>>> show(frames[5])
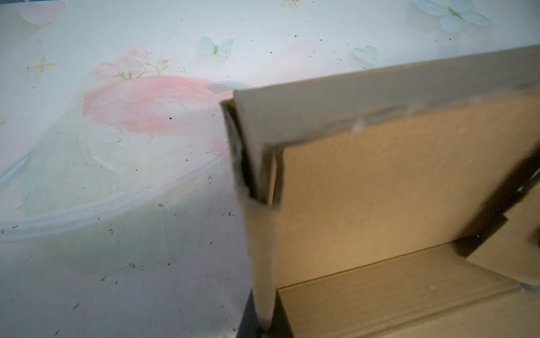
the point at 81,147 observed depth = 18.6 centimetres
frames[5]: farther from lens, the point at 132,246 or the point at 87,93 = the point at 87,93
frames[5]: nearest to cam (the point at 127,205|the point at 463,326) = the point at 463,326
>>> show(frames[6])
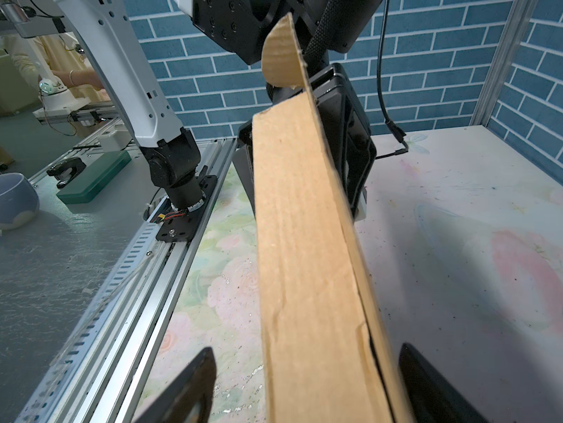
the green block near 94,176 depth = 65.6 centimetres
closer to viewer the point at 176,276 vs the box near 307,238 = the box near 307,238
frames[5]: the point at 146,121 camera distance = 19.9 centimetres
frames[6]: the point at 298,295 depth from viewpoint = 7.6 centimetres
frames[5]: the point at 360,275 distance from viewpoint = 14.2 centimetres
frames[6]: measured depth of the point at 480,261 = 33.5 centimetres
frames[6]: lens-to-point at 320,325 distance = 6.7 centimetres
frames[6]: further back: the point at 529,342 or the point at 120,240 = the point at 120,240
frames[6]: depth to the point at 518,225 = 37.0 centimetres
